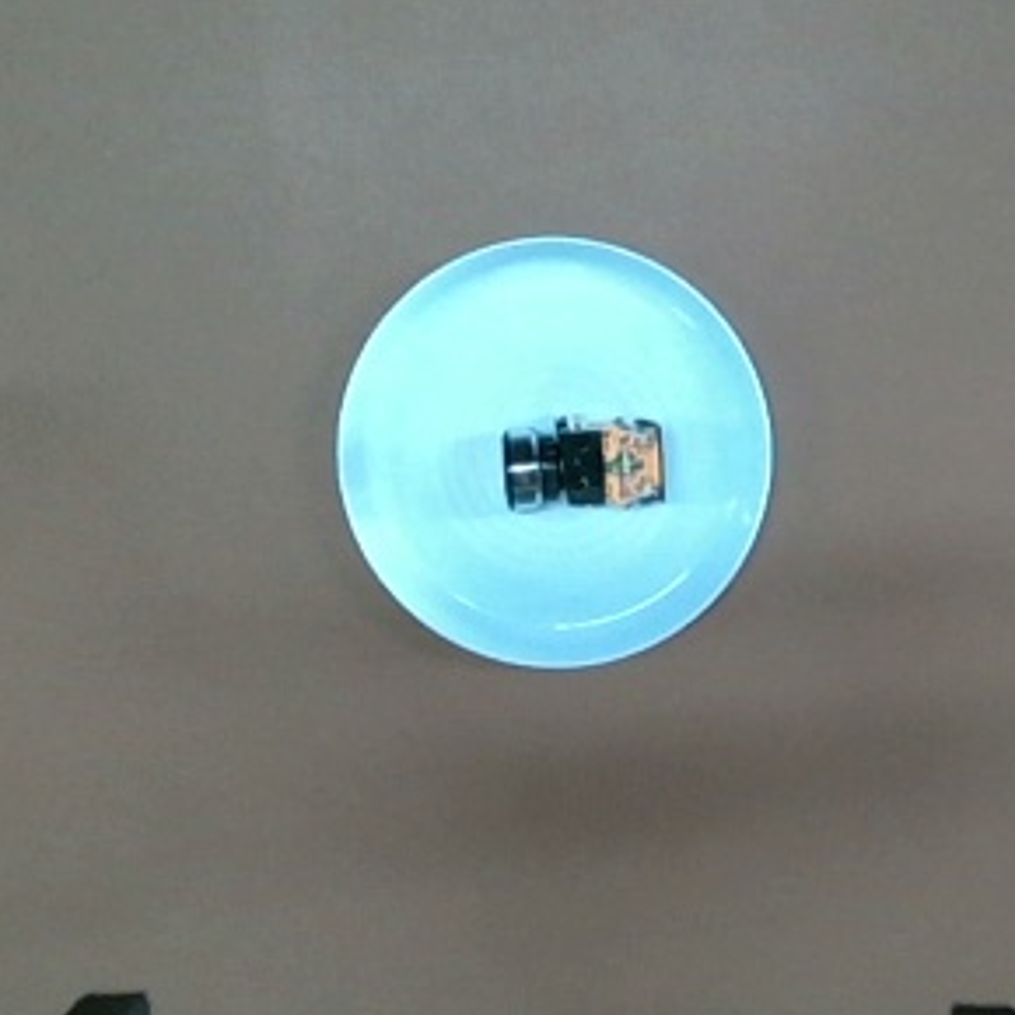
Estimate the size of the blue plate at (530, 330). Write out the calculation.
True size ≈ 18.4 cm
Edges: (403, 300), (707, 604)
Size in the image = √((707 - 403)² + (604 - 300)²) = 430 px
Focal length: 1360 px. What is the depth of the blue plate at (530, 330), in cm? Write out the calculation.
Depth = focal length · true size / size in the image = 1360 · 18.4 / 430 = 58.2 cm
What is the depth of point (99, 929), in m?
0.630
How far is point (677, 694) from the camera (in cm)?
61.8
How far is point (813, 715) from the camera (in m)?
0.622
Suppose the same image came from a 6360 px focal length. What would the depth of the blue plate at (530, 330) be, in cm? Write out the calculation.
Depth = focal length · true size / size in the image = 6360 · 18.4 / 430 = 272.1 cm
